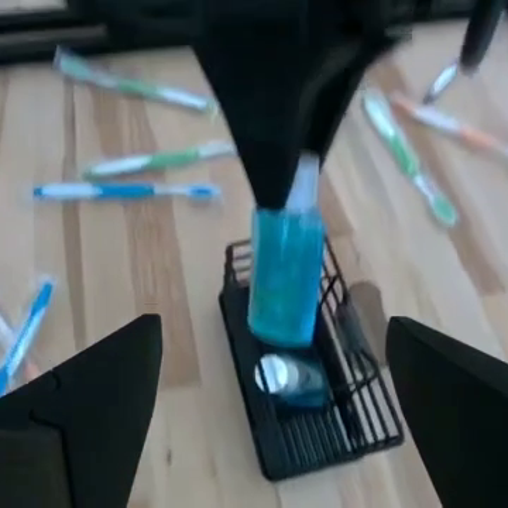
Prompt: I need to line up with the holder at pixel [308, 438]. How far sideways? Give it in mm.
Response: 48 to the right

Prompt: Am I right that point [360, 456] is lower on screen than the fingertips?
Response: yes

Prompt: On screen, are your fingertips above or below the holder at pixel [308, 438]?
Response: above

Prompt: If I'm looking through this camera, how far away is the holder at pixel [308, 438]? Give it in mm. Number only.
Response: 356

